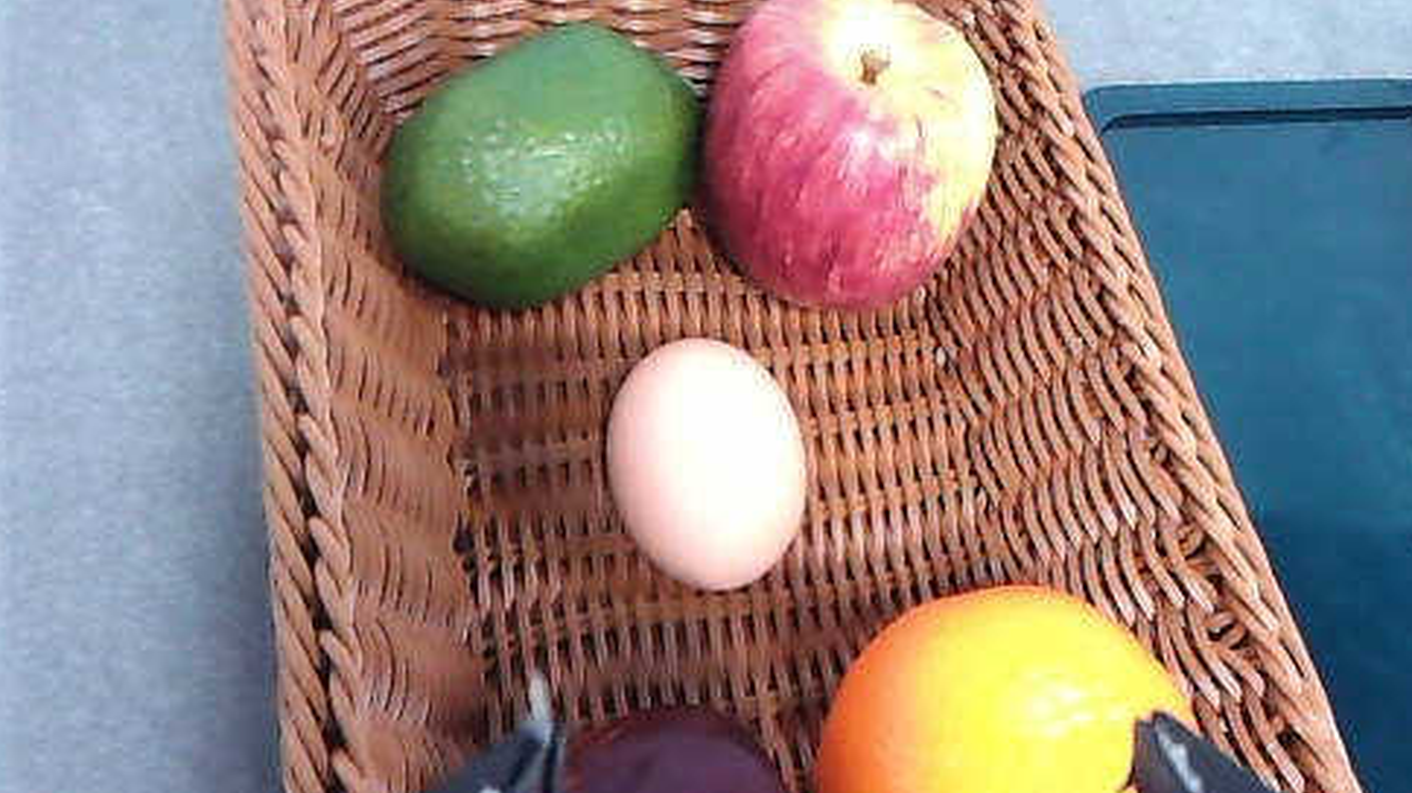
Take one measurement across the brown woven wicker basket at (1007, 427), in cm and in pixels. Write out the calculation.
True size ≈ 19.7 cm
Opposite edges: (262, 379), (1180, 359)
Size in pixels = √((1180 − 262)² + (379 − 359)²) = 918 px
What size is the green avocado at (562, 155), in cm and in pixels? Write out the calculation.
True size ≈ 7.8 cm
Opposite edges: (397, 250), (686, 85)
Size in pixels = √((686 − 397)² + (250 − 85)²) = 333 px
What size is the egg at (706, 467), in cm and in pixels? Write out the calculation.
True size ≈ 5.7 cm
Opposite edges: (706, 339), (706, 587)
Size in pixels = 587 − 339 = 248 px
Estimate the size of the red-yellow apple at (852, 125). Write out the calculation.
True size ≈ 7.5 cm
Opposite edges: (795, 297), (894, 2)
Size in pixels = √((894 − 795)² + (297 − 2)²) = 311 px
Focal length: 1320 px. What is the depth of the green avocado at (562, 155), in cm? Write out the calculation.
Depth = focal length × true size / size in pixels = 1320 × 7.8 / 333 = 30.9 cm
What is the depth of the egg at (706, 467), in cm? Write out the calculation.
Depth = focal length × true size / size in pixels = 1320 × 5.7 / 248 = 30.3 cm
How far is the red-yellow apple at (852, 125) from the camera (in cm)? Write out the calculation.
Depth = focal length × true size / size in pixels = 1320 × 7.5 / 311 = 31.8 cm
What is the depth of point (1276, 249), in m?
0.422
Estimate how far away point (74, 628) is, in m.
0.282
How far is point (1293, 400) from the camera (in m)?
0.395
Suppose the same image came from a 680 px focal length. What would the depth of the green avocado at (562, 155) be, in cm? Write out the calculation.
Depth = focal length × true size / size in pixels = 680 × 7.8 / 333 = 15.9 cm
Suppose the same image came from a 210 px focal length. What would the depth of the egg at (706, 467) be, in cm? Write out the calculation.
Depth = focal length × true size / size in pixels = 210 × 5.7 / 248 = 4.8 cm
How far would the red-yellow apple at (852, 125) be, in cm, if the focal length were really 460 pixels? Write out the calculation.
Depth = focal length × true size / size in pixels = 460 × 7.5 / 311 = 11.1 cm
